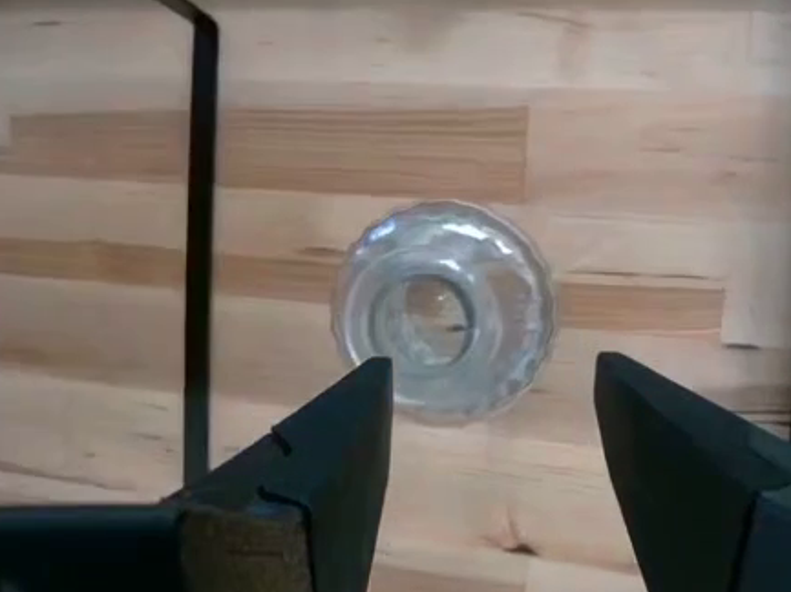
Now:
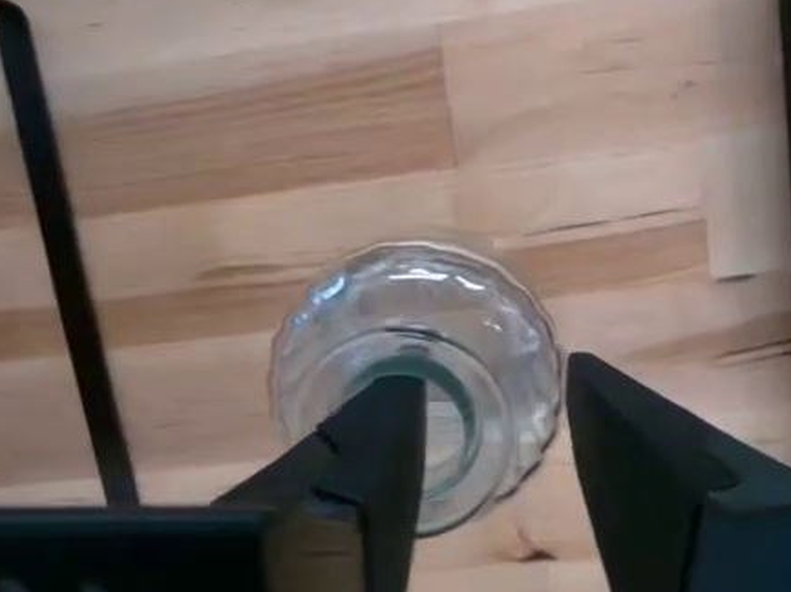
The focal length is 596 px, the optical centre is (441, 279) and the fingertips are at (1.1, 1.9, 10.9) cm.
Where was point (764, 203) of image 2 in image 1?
[779, 288]
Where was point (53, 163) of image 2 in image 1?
[210, 141]
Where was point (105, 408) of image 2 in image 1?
[201, 342]
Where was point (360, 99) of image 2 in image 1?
[458, 136]
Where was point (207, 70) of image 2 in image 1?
[343, 92]
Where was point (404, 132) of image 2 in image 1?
[486, 168]
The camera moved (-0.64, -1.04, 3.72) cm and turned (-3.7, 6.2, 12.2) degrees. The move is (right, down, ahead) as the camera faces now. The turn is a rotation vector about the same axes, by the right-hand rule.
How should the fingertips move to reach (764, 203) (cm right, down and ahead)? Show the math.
Match in image 1: (779, 288)
Lens distortion: small
Corrected for the turn = (779, 288) rotated by (3.7, -6.2, -12.2) degrees = (691, 189)
Shift in x = 691 - 764 = -73 px
Pixels from centre = 691 - 441 = 250 px
Depth = (focal length · move right - pixels from centre · move ahead) / shift = (596 · (-0.64) - 250 · 3.72) / (-73) = (-381.44 - 930) / (-73) = -1311.44 / (-73) = 18.0 cm
Right of the camera = (x - centre x) · depth / focal length = (764 - 441) · 18.0 / 596 = 9.8 cm
Down from the camera = (y - centre y) · depth / focal length = (203 - 279) · 18.0 / 596 = -2.3 cm
From the fingertips = (right, down, depth) - fingertips = (9.8, -2.3, 18.0) - (1.1, 1.9, 10.9) = (8.7, -4.2, 7.1) cm
Between the fingers? no
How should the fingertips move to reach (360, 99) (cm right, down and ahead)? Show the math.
Match in image 1: (458, 136)
Lens distortion: small
Corrected for the turn = (458, 136) rotated by (3.7, -6.2, -12.2) degrees = (358, 100)
Shift in x = 358 - 360 = -2 px, too small to triangulate
Estimated depth ≈ 18.0 cm
Right of the camera = (x - centre x) · depth / focal length = (360 - 441) · 18.0 / 596 = -2.4 cm
Down from the camera = (y - centre y) · depth / focal length = (99 - 279) · 18.0 / 596 = -5.4 cm
From the fingertips = (right, down, depth) - fingertips = (-2.4, -5.4, 18.0) - (1.1, 1.9, 10.9) = (-3.5, -7.3, 7.1) cm
Between the fingers? no
